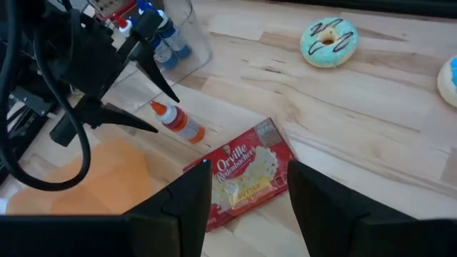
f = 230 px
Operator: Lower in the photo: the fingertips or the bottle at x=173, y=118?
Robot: The fingertips.
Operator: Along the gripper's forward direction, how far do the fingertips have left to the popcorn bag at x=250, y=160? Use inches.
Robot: ~8.1 inches.
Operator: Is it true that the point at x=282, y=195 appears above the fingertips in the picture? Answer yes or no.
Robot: No.
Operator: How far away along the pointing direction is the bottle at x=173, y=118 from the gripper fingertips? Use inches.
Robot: ~8.5 inches.
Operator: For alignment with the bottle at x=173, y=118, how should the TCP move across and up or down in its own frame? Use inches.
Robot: Left: 3.5 inches and down: 1.8 inches.
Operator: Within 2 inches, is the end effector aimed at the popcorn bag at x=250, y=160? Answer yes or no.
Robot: No.
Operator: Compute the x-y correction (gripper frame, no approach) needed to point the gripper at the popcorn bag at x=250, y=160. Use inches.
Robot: Right: 0.8 inches and down: 4.2 inches.
